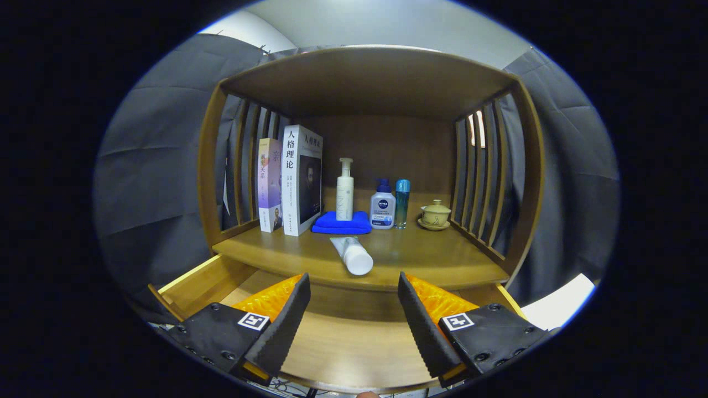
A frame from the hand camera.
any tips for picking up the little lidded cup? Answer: gently, keeping it upright
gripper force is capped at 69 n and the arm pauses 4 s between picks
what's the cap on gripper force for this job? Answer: 69 n
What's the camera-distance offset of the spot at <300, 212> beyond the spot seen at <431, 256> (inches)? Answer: ~3.5 inches
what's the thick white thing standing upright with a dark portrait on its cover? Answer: it's a thick book with chinese writing on the spine.
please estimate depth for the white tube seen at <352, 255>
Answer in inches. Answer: ~9.2 inches
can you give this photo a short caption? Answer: two gripper jaws reach toward a wooden shelf holding books, toiletries and a lidded cup.
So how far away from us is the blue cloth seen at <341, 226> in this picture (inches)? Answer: ~15.8 inches
